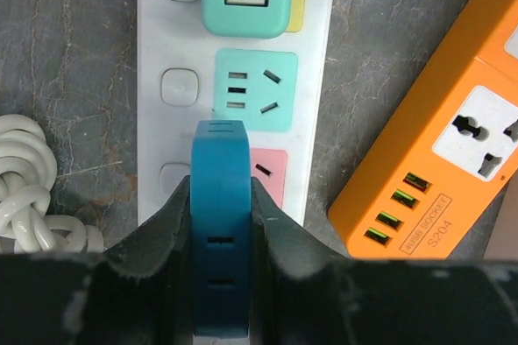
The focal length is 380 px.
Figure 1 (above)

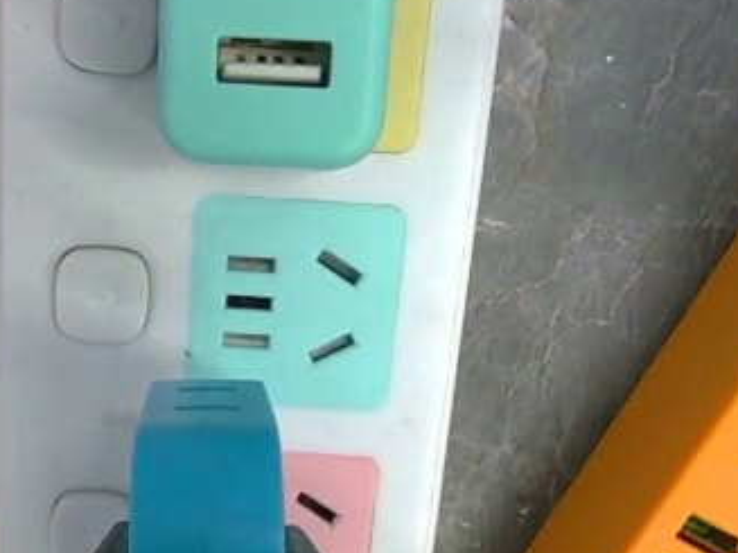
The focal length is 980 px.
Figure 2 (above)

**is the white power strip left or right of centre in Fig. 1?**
Left.

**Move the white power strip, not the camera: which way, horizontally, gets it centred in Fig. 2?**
Right.

